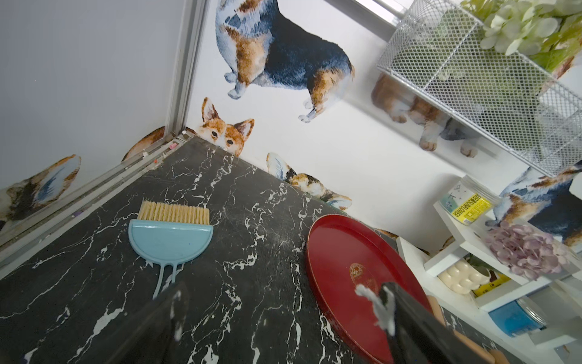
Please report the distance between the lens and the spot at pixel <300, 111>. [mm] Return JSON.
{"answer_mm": 531}
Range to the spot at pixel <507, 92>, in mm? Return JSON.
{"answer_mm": 366}
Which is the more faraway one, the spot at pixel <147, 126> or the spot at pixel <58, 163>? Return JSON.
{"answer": "spot at pixel <147, 126>"}
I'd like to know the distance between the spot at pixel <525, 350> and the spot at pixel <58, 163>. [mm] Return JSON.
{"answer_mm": 1010}
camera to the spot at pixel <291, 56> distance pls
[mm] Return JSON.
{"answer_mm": 479}
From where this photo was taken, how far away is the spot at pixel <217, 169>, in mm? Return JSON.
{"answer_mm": 494}
